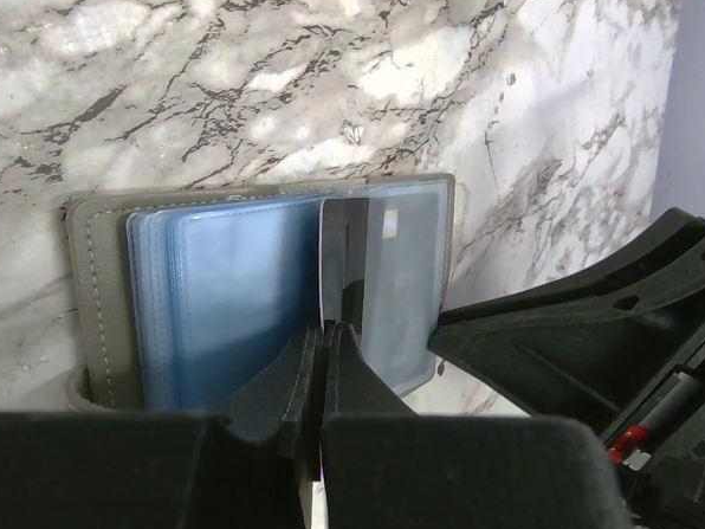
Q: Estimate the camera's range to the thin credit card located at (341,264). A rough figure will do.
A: 16 centimeters
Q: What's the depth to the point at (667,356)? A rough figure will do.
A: 18 centimeters
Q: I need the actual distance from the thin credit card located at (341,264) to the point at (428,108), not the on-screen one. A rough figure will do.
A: 8 centimeters
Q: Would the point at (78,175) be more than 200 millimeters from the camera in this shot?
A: no
